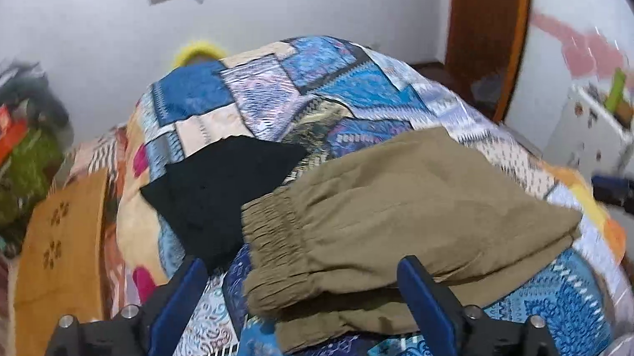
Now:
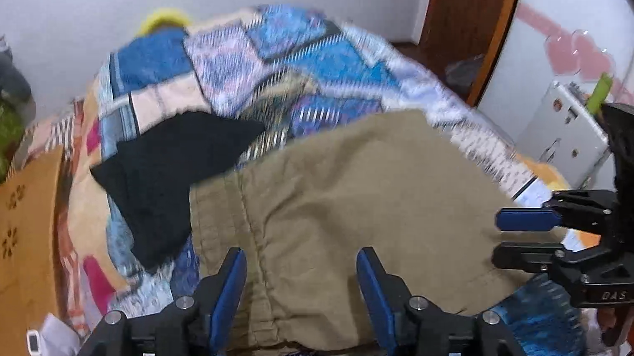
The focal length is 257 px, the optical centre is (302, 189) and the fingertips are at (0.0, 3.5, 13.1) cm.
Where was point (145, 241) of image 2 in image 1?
[195, 252]
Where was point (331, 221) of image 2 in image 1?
[374, 226]
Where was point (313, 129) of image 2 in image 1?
[351, 150]
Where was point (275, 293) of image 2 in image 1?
[321, 289]
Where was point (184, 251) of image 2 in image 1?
[235, 260]
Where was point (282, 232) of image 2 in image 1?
[329, 238]
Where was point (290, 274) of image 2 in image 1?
[337, 270]
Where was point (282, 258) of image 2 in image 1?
[329, 260]
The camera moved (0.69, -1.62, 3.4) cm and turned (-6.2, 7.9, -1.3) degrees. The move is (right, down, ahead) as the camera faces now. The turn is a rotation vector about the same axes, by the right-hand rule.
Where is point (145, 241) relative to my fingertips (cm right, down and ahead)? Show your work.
Same point in image 1: (195, 252)
Lens distortion: too large to triangulate
Depth ≈ 28.3 cm
Right of the camera ≈ -20.3 cm
Down from the camera ≈ 6.7 cm
Offset = (right, down, depth) - fingertips = (-20.3, 6.7, 28.3) - (0.0, 3.5, 13.1) = (-20.3, 3.2, 15.2) cm
Between the fingers? no
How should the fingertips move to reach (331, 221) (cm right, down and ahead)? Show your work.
Same point in image 1: (374, 226)
Lens distortion: small
Without the rotation = (374, 226) rotated by (6.2, -7.9, 1.3) degrees = (336, 198)
Disparity in y = 198 - 221 = -23 px
Pixels from centre = 198 - 189 = 9 px
Depth = (focal length * move down - pixels from centre * move ahead) / disparity = (257 * (-1.62) - 9 * 3.4) / (-23) = (-416.34 - 30.6) / (-23) = -446.94 / (-23) = 19.4 cm
Right of the camera = (x - centre x) * depth / focal length = (331 - 302) * 19.4 / 257 = 2.2 cm
Down from the camera = (y - centre y) * depth / focal length = (221 - 189) * 19.4 / 257 = 2.4 cm
Offset = (right, down, depth) - fingertips = (2.2, 2.4, 19.4) - (0.0, 3.5, 13.1) = (2.2, -1.1, 6.3) cm
Between the fingers? no
